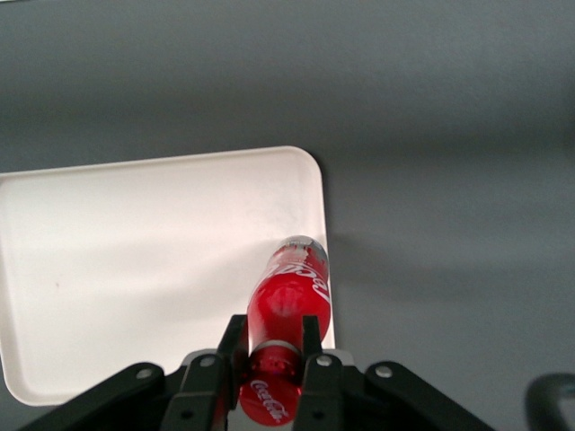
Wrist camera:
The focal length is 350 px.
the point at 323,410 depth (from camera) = 78 millimetres
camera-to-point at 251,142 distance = 370 millimetres
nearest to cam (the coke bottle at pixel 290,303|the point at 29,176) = The coke bottle at pixel 290,303
